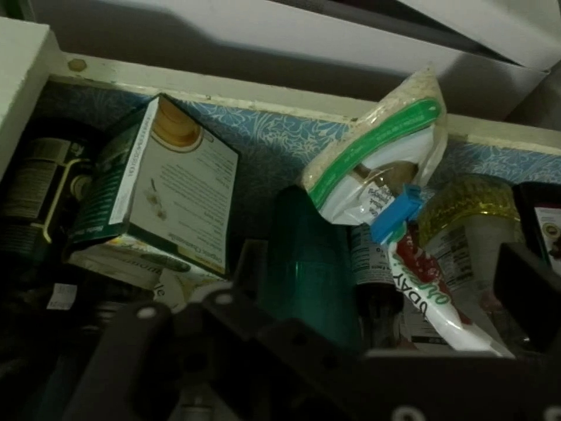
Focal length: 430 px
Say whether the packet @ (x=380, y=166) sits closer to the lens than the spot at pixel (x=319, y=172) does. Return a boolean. true
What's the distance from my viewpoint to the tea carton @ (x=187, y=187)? Roughly 289mm from the viewpoint.
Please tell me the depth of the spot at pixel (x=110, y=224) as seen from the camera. It's 246mm away.
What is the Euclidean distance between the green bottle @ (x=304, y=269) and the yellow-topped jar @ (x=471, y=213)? Close to 141mm.
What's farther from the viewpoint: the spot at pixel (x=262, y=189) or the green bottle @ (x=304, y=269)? The spot at pixel (x=262, y=189).
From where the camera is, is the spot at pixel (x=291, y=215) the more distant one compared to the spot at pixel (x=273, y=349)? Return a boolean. true
